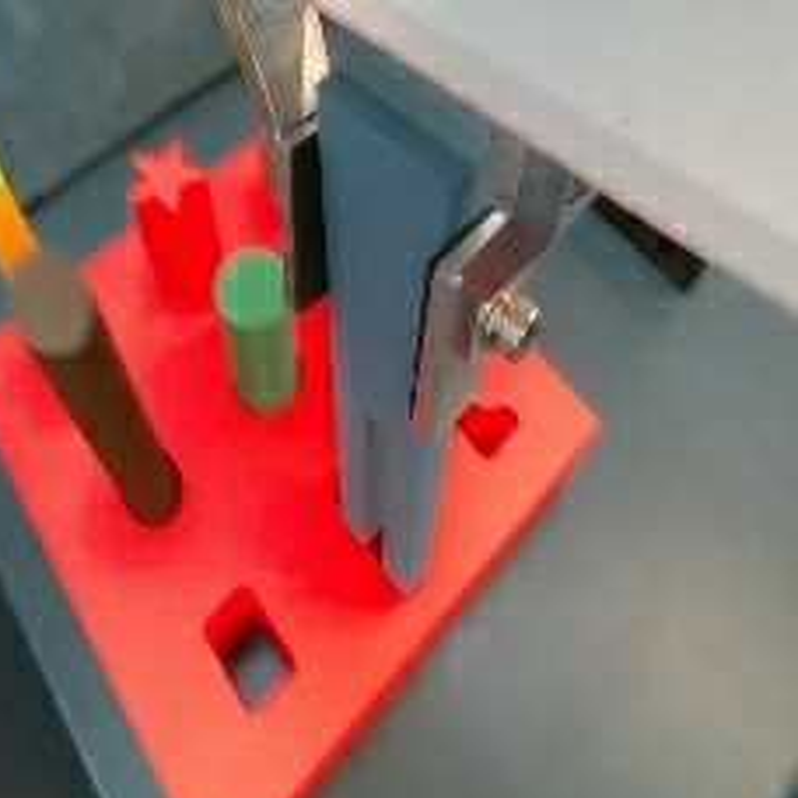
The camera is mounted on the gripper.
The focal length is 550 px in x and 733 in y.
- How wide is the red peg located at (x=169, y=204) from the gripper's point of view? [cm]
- 3.4 cm
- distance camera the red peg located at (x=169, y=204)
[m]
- 0.245 m
